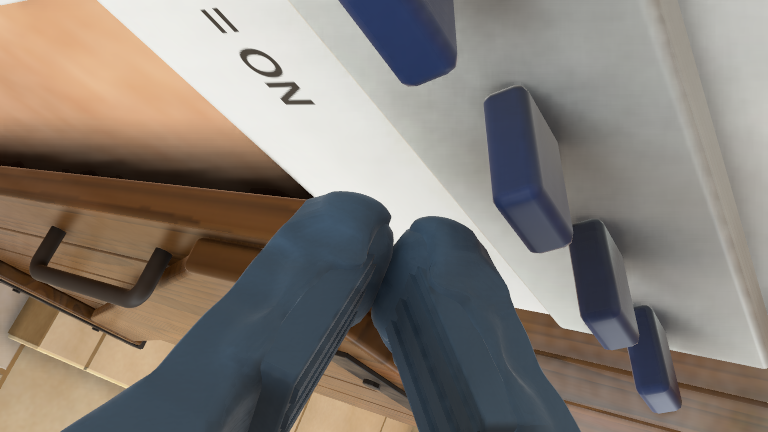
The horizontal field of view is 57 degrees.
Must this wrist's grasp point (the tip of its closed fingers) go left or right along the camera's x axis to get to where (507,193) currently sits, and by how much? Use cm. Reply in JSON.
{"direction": "right", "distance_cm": 1.8}

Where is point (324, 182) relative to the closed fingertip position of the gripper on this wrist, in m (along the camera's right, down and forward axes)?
(-0.017, -0.016, 0.085)

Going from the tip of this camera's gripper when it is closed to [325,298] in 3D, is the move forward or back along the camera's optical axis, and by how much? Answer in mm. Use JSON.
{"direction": "back", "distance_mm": 27}

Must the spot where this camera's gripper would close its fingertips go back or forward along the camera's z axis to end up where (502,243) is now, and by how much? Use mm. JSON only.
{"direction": "forward", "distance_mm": 55}

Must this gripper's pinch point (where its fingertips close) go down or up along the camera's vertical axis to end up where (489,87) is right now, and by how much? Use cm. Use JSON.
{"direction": "up", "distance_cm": 2.8}

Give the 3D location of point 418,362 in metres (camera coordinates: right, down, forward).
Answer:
(0.005, 0.022, 0.104)

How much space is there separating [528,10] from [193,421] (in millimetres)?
69

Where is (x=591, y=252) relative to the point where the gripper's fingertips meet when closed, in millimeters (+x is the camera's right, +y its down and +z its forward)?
(42, 1, 19)

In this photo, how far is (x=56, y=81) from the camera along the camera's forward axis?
1.551ft

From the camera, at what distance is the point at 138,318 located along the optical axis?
88.2cm

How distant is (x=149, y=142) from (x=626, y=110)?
1.488ft

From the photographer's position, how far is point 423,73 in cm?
8.3

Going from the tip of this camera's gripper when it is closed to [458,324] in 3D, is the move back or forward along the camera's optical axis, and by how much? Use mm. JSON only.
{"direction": "back", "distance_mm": 22}

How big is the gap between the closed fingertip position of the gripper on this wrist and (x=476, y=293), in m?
0.022

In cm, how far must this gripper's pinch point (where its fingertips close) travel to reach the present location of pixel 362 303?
1.3

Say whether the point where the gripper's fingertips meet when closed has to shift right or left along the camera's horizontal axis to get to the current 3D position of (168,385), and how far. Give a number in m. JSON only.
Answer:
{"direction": "left", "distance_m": 0.024}

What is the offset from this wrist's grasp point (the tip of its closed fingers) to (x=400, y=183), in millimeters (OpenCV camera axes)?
(4, -15, 64)

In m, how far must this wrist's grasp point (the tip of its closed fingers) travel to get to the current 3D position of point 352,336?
0.321

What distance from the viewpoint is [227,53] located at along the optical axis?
159 mm

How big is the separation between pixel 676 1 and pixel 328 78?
76 mm
